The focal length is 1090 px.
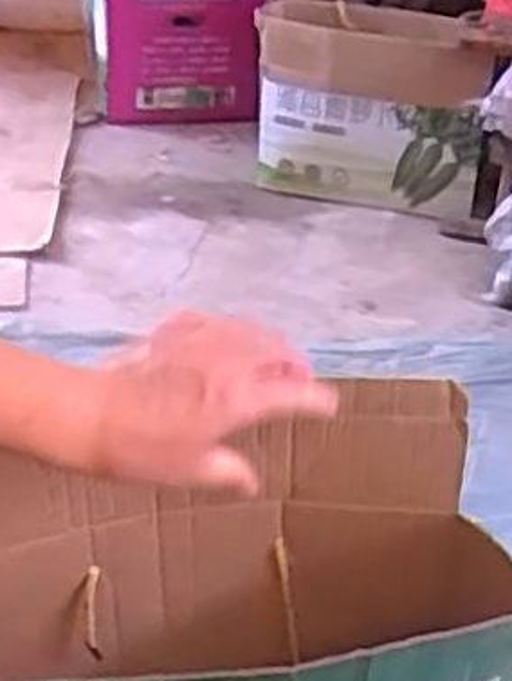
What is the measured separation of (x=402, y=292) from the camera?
5.074 feet

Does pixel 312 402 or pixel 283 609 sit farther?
pixel 283 609

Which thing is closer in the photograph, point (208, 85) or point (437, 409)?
point (437, 409)

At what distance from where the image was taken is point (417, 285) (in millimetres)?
1556

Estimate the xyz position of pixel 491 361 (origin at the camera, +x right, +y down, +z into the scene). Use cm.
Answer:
(30.0, 2.7, 137.7)

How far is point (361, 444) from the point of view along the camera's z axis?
26.18 inches

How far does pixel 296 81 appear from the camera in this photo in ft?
5.771

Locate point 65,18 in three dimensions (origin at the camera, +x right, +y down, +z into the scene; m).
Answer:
(-0.437, -0.744, 2.626)

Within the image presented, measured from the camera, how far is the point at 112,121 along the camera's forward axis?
2114mm

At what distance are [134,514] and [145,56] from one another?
156.4 cm

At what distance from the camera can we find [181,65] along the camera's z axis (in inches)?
82.25

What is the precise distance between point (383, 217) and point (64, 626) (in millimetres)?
1207

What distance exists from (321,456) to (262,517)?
59 millimetres

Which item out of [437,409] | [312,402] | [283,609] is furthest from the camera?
[283,609]

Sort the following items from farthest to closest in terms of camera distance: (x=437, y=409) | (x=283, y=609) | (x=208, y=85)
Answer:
(x=208, y=85) → (x=283, y=609) → (x=437, y=409)

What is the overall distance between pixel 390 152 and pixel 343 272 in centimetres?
25.0

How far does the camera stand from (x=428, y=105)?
167.9cm

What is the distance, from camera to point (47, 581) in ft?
2.200

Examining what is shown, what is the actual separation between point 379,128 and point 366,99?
0.159 feet

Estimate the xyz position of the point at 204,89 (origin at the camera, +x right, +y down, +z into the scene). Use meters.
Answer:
(-0.094, -0.468, 2.091)

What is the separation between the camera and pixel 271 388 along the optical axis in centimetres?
55.8

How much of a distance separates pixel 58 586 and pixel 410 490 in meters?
0.225
